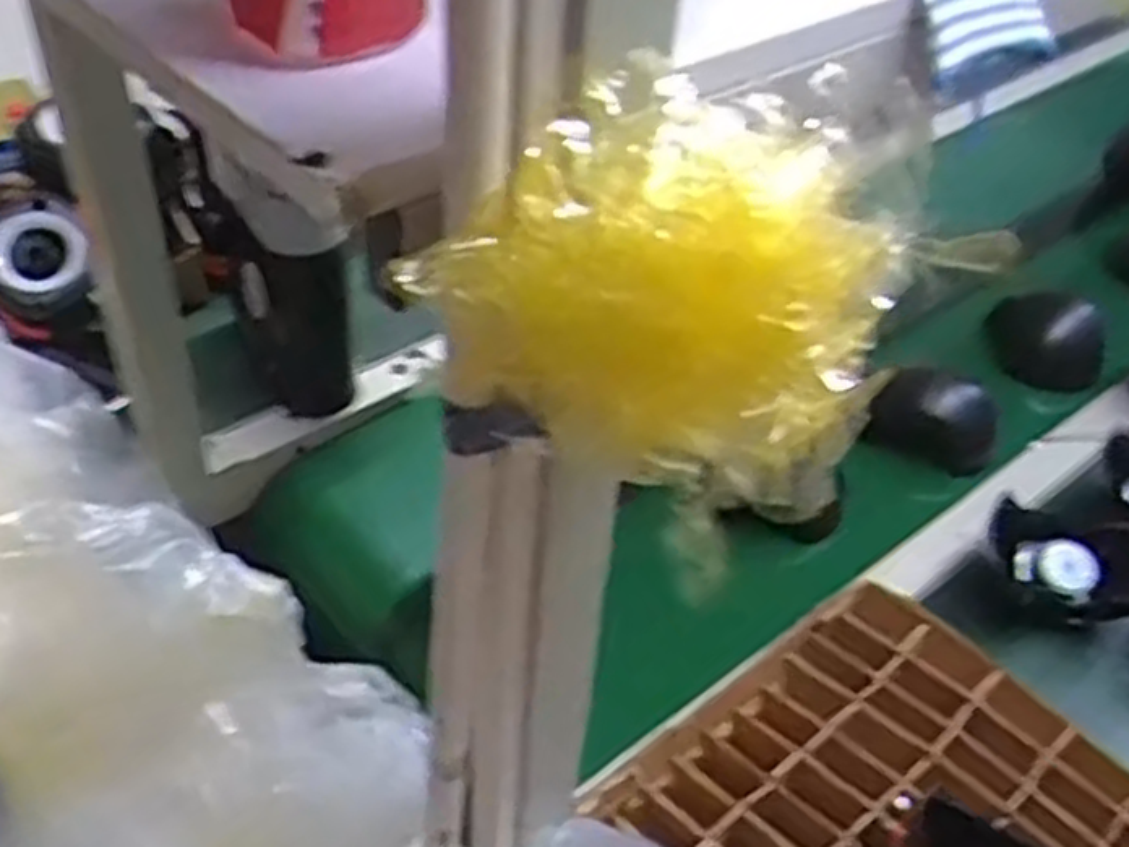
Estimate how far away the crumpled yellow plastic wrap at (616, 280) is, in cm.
38.1
